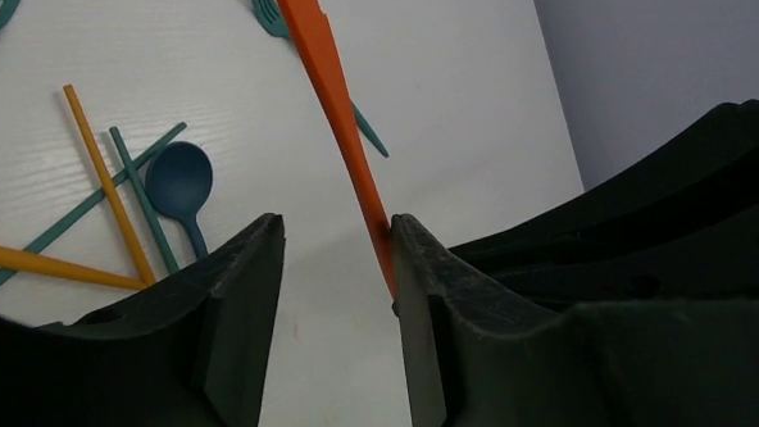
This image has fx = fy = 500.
Q: Suppose the orange stick located at (107, 180) is rotated so it points at the orange utensil located at (308, 25). Does it then point left or right in the camera's view?
A: right
Q: To drag the orange stick located at (107, 180) away from the teal fork located at (266, 9), should I pull it leftward in the picture?
A: yes
Q: A scan reads the image's pixels row by row starting from the top. Which does it reach first, the orange utensil located at (308, 25) or the orange stick located at (107, 180)?
A: the orange utensil
